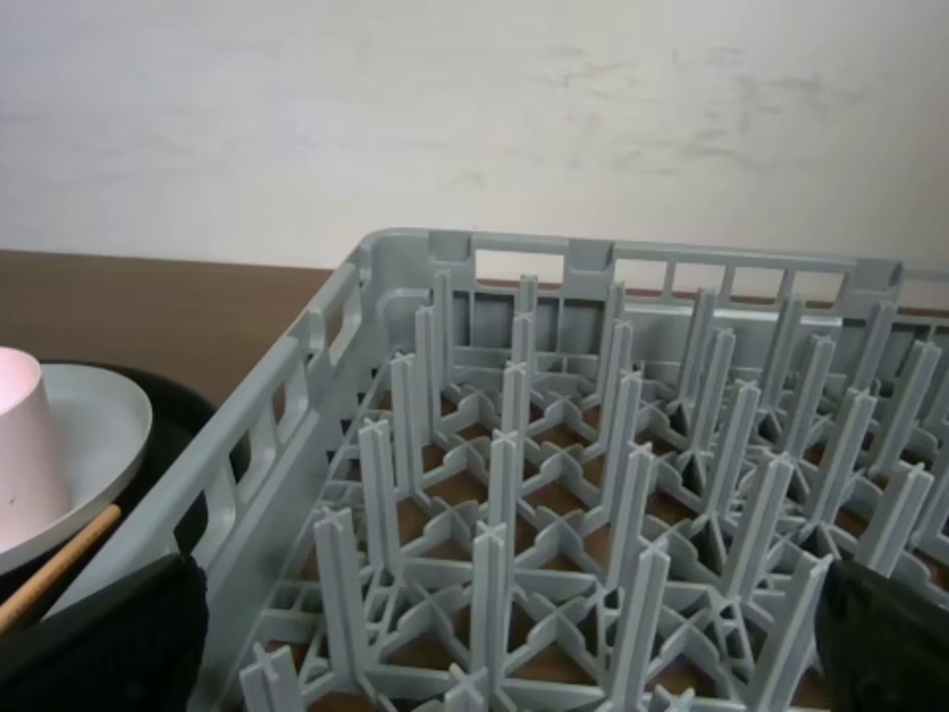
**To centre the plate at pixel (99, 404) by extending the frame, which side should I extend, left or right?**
Left

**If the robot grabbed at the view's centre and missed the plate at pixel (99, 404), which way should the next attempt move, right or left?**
Left

